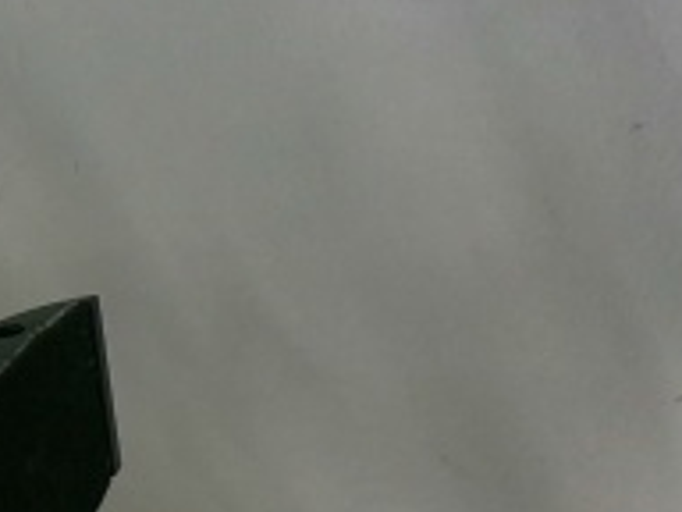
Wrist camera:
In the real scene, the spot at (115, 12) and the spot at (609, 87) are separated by 7 cm, point to point.
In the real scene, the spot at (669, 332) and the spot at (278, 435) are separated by 6 cm, point to point.
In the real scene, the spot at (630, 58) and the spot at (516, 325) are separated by 4 cm, point to point.
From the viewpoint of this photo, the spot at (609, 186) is 11 cm away.
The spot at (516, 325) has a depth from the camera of 11 cm.
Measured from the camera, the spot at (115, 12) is 11 cm away.
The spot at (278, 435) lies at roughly 12 cm from the camera.
